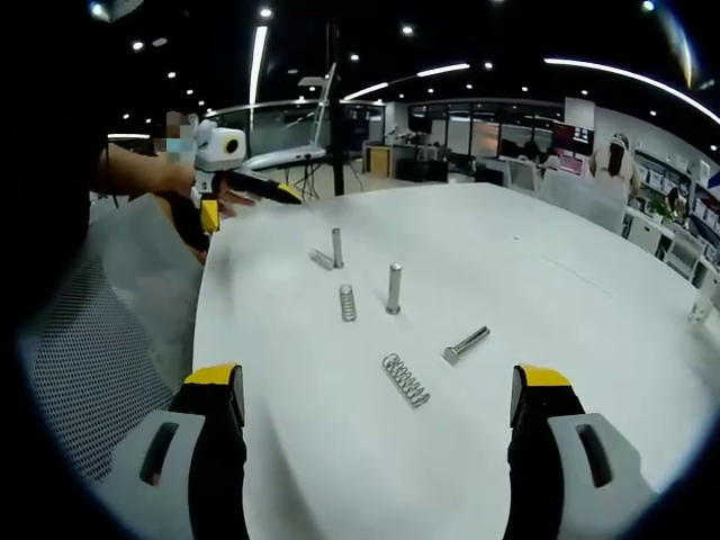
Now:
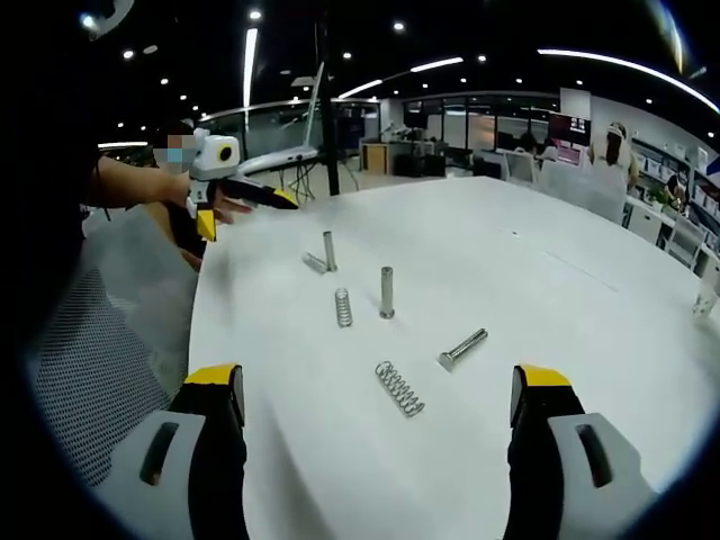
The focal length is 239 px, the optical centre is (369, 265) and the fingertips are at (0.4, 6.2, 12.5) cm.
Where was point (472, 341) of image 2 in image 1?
[475, 337]
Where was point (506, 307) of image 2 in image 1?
[507, 308]
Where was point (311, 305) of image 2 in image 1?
[315, 300]
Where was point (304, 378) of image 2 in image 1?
[309, 370]
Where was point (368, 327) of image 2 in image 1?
[373, 322]
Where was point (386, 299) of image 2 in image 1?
[393, 296]
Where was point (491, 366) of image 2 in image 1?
[491, 363]
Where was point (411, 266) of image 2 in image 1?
[415, 266]
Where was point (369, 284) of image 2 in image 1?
[376, 281]
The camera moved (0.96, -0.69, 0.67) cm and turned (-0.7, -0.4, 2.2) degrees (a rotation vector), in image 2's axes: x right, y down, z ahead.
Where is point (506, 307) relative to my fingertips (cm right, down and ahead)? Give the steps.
Match in image 1: (507, 308)
Lens distortion: too large to triangulate
Depth: about 25.2 cm
Right of the camera: about 16.7 cm
Down from the camera: about 5.1 cm
From the fingertips = (right, down, depth) - fingertips = (16.7, 5.1, 25.2) - (0.4, 6.2, 12.5) = (16.3, -1.1, 12.7) cm
Between the fingers? no
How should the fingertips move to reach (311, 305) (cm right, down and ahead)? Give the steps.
Match in image 1: (315, 300)
Lens distortion: small
Without the rotation = (315, 300) rotated by (0.7, 0.4, -2.2) degrees = (318, 299)
Shift in x = 318 - 311 = 7 px, too small to triangulate
Depth: about 27.7 cm
Right of the camera: about -7.0 cm
Down from the camera: about 4.8 cm
From the fingertips = (right, down, depth) - fingertips = (-7.0, 4.8, 27.7) - (0.4, 6.2, 12.5) = (-7.4, -1.4, 15.2) cm
Between the fingers? no
